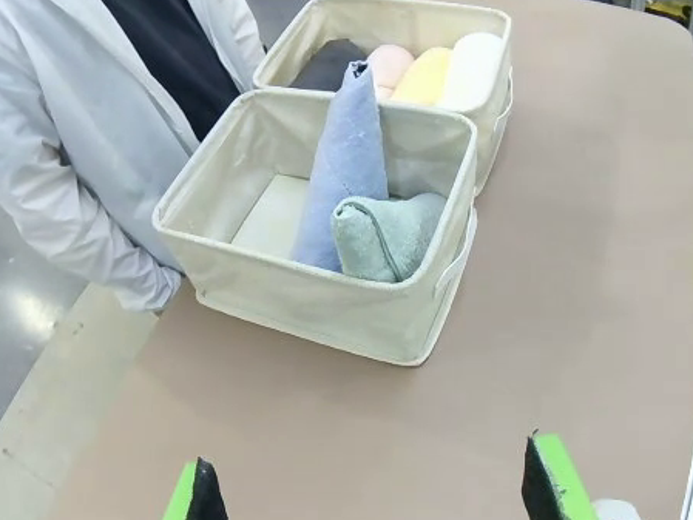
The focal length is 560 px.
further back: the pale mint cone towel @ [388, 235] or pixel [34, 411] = Pixel [34, 411]
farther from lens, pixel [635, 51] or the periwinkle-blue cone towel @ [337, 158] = Pixel [635, 51]
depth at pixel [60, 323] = 1752 millimetres
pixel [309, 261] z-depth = 567 millimetres
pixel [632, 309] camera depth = 545 millimetres
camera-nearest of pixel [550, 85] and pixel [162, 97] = Pixel [162, 97]
